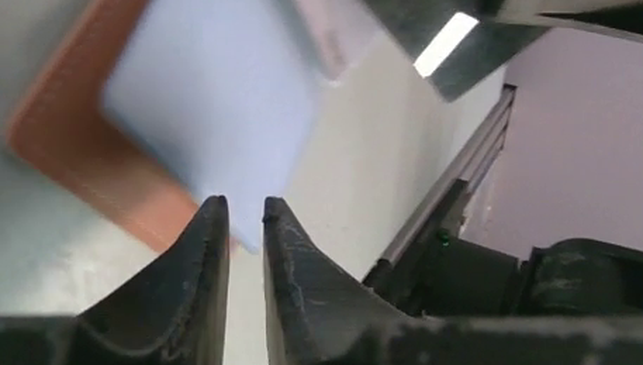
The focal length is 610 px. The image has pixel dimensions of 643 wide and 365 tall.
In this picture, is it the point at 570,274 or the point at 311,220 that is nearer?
the point at 311,220

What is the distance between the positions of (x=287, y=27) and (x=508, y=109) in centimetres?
56.9

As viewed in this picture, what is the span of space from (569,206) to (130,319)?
2.389ft

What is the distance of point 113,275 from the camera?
152 mm

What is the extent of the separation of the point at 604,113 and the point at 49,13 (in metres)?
0.665

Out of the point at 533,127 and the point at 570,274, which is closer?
the point at 570,274

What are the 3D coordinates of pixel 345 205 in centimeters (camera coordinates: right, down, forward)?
(1.0, 1.0, 29.8)

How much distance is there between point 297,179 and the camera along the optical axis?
238 millimetres

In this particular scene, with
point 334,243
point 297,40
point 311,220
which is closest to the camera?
point 297,40

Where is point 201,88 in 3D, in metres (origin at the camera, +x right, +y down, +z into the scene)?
(-0.031, -0.025, 0.154)

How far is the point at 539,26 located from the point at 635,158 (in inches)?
21.71

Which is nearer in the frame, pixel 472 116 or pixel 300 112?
pixel 300 112

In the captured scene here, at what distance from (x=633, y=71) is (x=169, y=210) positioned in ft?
2.009

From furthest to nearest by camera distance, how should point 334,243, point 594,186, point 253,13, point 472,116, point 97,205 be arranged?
1. point 594,186
2. point 472,116
3. point 334,243
4. point 253,13
5. point 97,205

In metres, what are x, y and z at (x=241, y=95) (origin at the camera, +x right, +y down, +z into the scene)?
(-0.023, -0.025, 0.170)

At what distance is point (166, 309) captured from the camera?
80mm

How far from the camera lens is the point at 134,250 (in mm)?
157

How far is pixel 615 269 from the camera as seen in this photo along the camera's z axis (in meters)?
0.416

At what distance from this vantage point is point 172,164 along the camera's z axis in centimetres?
15.2

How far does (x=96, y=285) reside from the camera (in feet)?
0.483

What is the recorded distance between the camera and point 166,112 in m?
0.145

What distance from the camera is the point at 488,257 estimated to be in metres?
0.456
